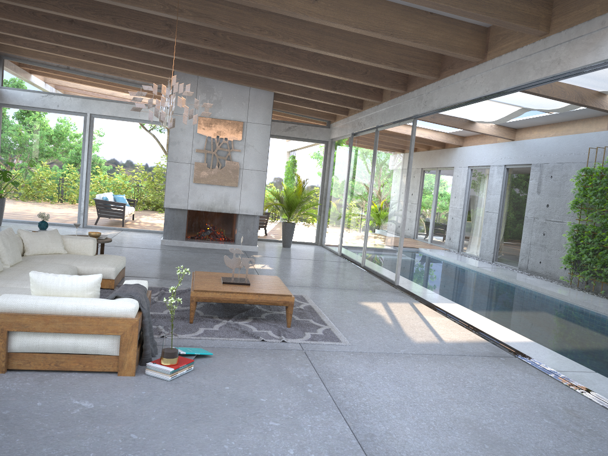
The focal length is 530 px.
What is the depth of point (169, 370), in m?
3.92
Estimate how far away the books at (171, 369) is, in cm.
392.0
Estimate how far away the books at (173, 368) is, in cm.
392.3
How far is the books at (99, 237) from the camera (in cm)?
771.8
